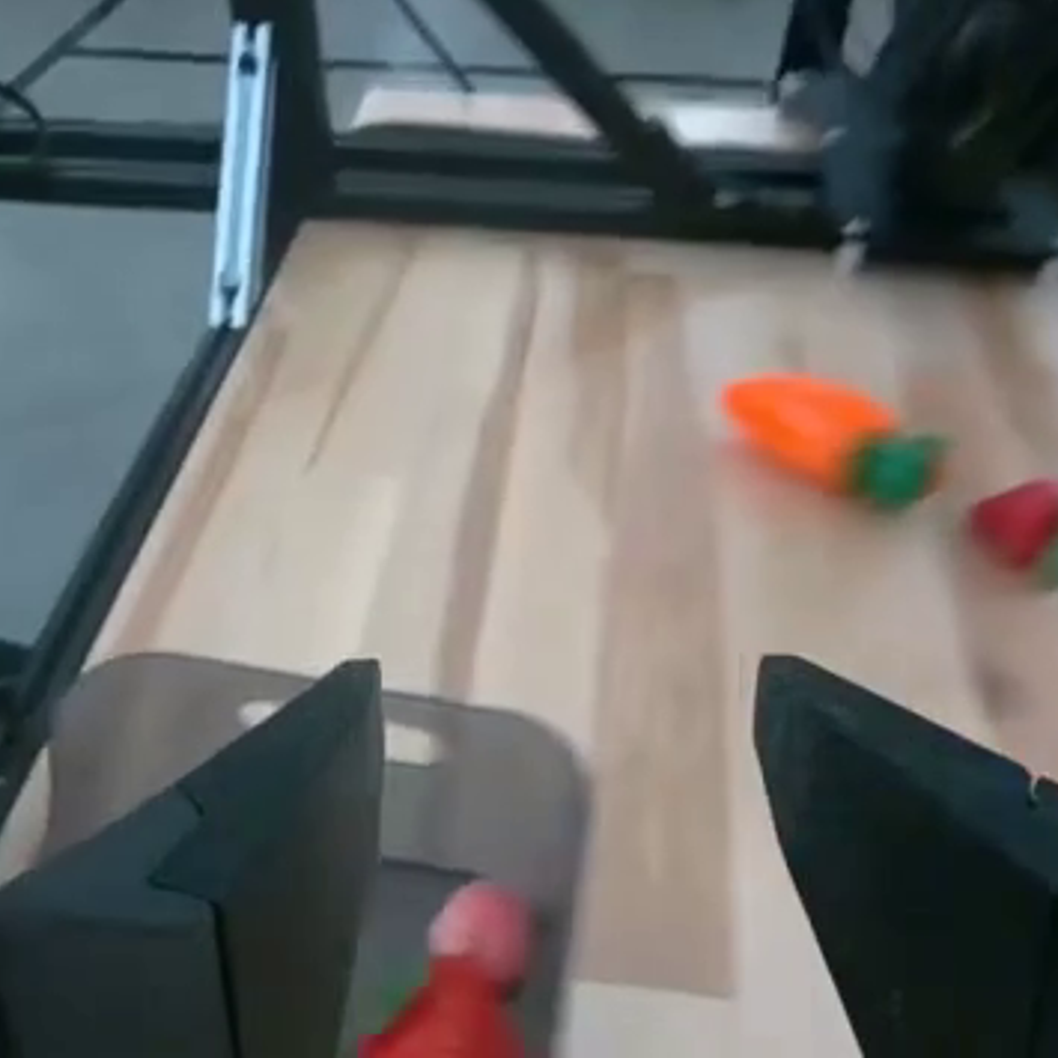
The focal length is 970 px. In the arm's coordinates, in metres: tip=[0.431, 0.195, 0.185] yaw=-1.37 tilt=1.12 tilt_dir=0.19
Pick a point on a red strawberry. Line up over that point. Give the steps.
Red strawberry: pixel (1023, 520)
Where the gripper would land: below the picture
Gap right in the picture ≈ 0.199 m
Gap up in the picture ≈ 0.196 m
Picture right, in the arm's axes = (cos(yaw), sin(yaw)) = (cos(-1.37), sin(-1.37)) = (0.199, -0.980)
Picture up, in the arm's axes = (-sin(yaw), cos(yaw)) = (0.980, 0.199)
Move = gap right * picture right + gap up * picture up = 0.199 * (0.199, -0.980) + 0.196 * (0.980, 0.199) = (0.232, -0.156) m
Target = tip + move = (0.431, 0.195) + (0.232, -0.156) = (0.663, 0.039) m
Distance to move = sqrt(0.232^2 + (-0.156)^2) = 0.280 m
Lined up before moving (within 0.02 m)? 0.280 >= 0.02, so no
